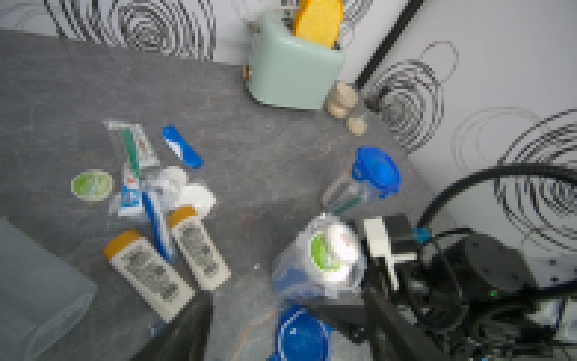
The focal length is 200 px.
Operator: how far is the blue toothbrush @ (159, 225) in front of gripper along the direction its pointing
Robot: ~6.5 in
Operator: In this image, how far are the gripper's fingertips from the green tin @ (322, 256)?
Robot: ~5.2 in
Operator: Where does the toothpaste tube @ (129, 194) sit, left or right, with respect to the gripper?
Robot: Left
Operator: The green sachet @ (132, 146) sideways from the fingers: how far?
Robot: Left: 9.6 in
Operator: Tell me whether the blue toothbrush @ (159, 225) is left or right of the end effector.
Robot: Left
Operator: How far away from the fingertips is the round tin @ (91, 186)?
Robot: ~13.3 in
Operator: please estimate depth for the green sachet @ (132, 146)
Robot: ~12.5 in
